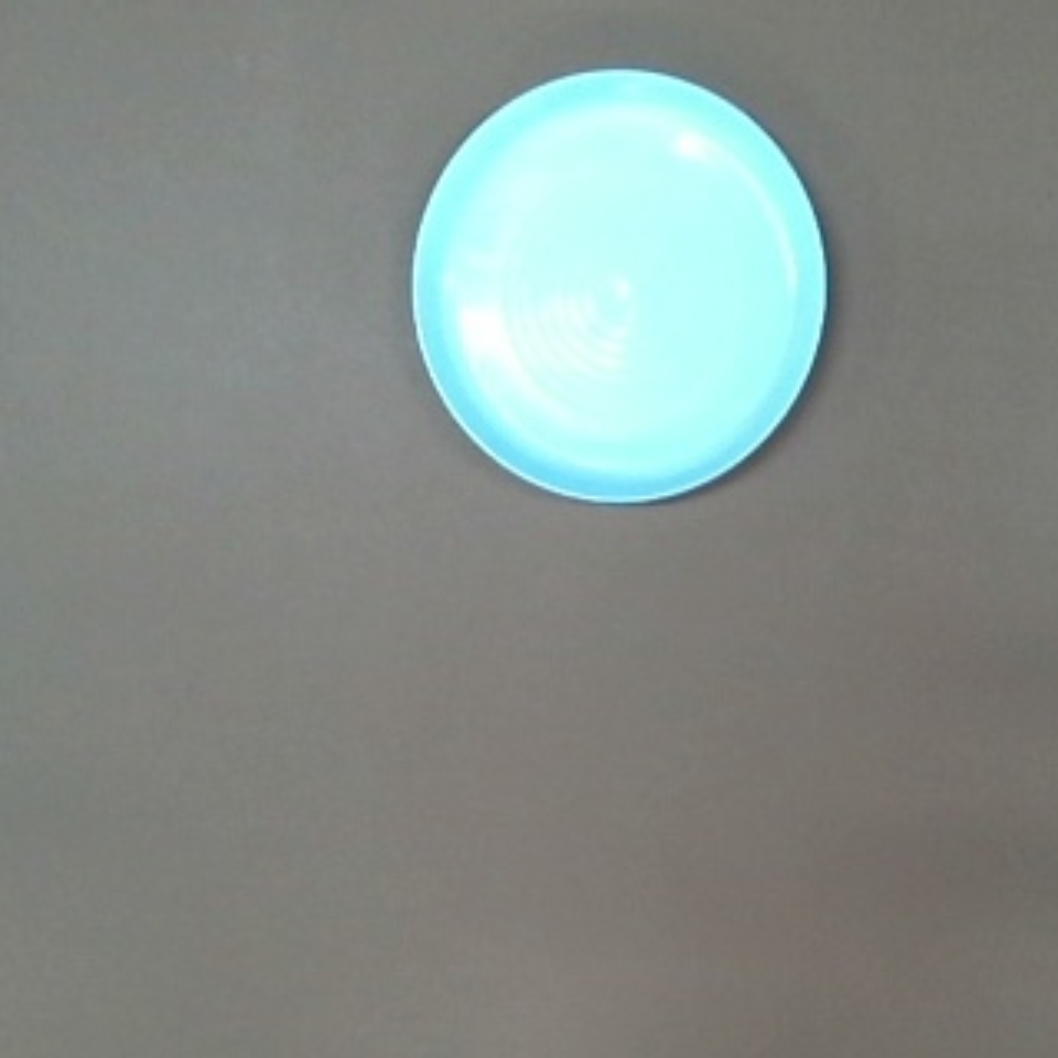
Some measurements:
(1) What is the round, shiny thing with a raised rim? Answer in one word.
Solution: Plate
(2) Does the light blue plate at 619,289 measure wider than 5 inches across?
Solution: yes
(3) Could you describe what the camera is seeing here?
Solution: A shiny, light blue round plate lies on a plain grey surface. It has a raised rim and faint rings around its centre, with bright reflections on it. Nothing else is in view.
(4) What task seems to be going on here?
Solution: No task is clearly under way, though the camera may be looking down at the plate before picking it up or placing something on it.
